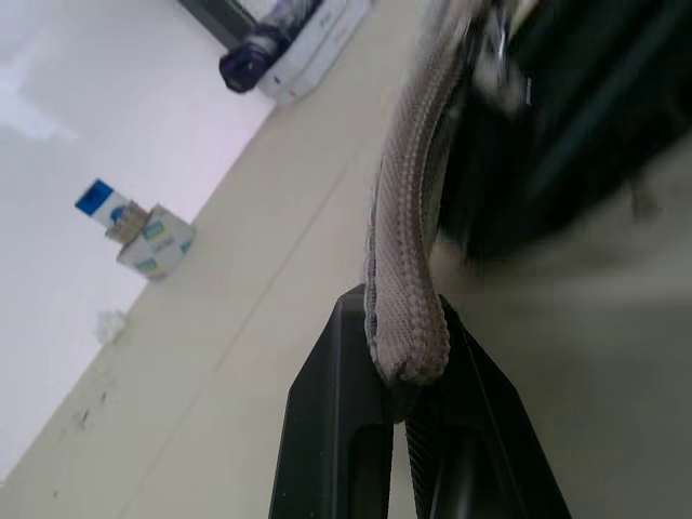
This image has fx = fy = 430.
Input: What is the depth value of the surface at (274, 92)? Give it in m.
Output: 0.563 metres or so.
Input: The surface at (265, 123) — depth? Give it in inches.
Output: It's about 24.6 inches away.
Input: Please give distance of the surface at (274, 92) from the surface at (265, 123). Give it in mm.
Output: That's roughly 70 millimetres.
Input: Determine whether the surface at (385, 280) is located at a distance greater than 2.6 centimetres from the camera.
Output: Yes.
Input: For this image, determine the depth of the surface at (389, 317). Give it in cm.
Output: Maybe 6.2 centimetres.
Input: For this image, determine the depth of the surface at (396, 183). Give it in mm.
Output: It's roughly 66 millimetres from the lens.
